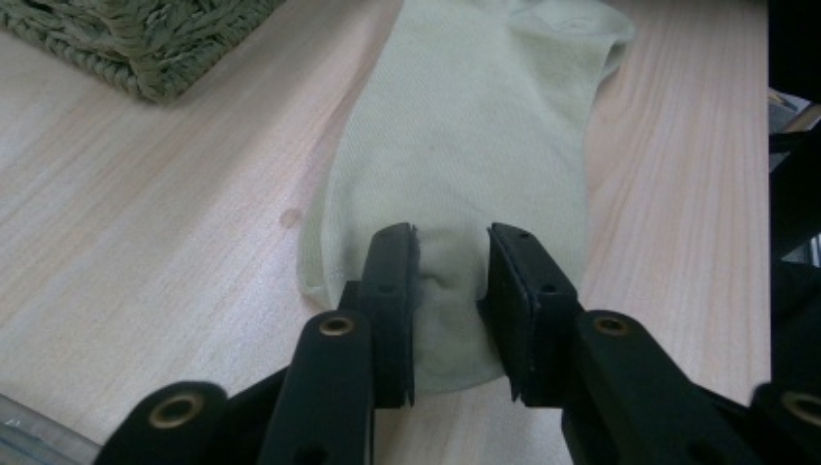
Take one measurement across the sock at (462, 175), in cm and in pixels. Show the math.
Actual size ≈ 7.5 cm
Edge pixels: (346, 124), (585, 230)
Apparent size = √((585 - 346)² + (230 - 124)²) = 261 px
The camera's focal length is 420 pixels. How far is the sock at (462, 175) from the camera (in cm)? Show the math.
Depth = focal length × actual size / apparent size = 420 × 7.5 / 261 = 12.1 cm
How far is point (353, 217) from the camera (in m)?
0.103
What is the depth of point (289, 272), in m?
0.111
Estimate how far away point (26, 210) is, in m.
0.105
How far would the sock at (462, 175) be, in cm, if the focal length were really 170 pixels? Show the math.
Depth = focal length × actual size / apparent size = 170 × 7.5 / 261 = 4.9 cm
